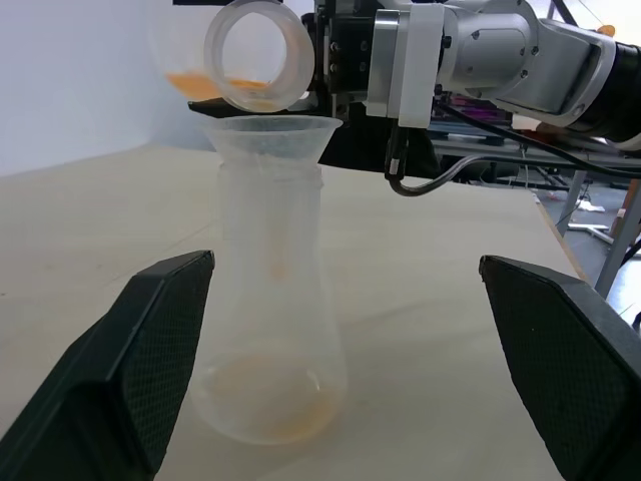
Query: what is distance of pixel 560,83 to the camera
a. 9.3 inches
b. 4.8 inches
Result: a.
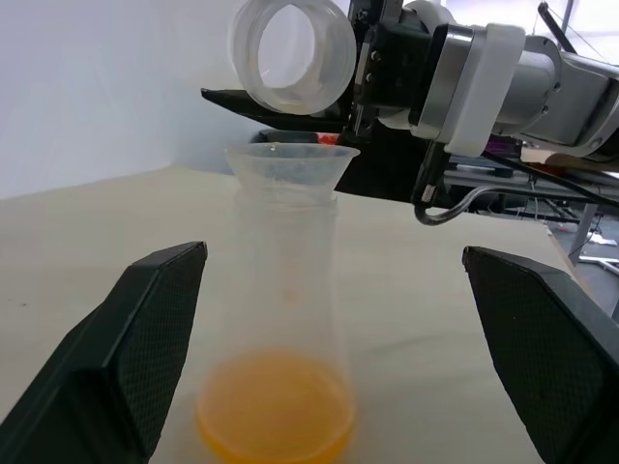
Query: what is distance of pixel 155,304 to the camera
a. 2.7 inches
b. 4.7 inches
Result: a.
